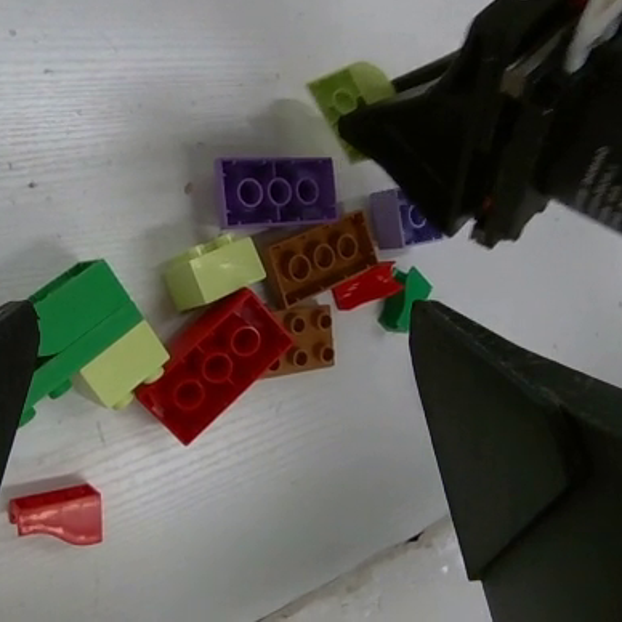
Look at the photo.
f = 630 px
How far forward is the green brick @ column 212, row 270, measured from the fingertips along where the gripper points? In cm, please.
7.4 cm

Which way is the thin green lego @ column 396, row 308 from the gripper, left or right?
Right

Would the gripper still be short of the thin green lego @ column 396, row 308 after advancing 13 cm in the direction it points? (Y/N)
N

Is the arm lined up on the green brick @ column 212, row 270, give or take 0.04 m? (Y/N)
N

